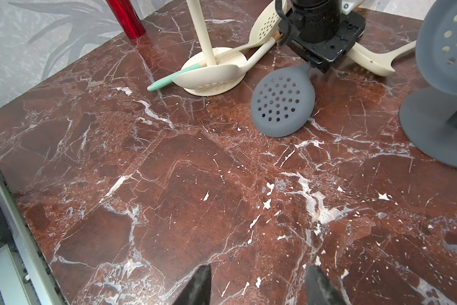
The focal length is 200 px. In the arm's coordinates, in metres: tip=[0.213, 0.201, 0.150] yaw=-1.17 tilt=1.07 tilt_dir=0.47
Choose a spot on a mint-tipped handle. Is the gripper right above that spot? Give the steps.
Mint-tipped handle: at (166, 80)
Spot straight below the gripper: (274, 292)
Offset right in the image ≈ -0.193 m
Offset up in the image ≈ 0.323 m
Image right, in the arm's axes = (cos(yaw), sin(yaw)) = (cos(-1.17), sin(-1.17)) = (0.390, -0.921)
Image up, in the arm's axes = (-sin(yaw), cos(yaw)) = (0.921, 0.390)
Move = offset right × image right + offset up × image up = -0.193 × (0.390, -0.921) + 0.323 × (0.921, 0.390) = (0.222, 0.304) m
Target = tip + move = (0.213, 0.201) + (0.222, 0.304) = (0.435, 0.505) m
Distance to move = √(0.222² + 0.304²) = 0.376 m
Lined up (within 0.02 m)? 0.376 ≥ 0.02, so no
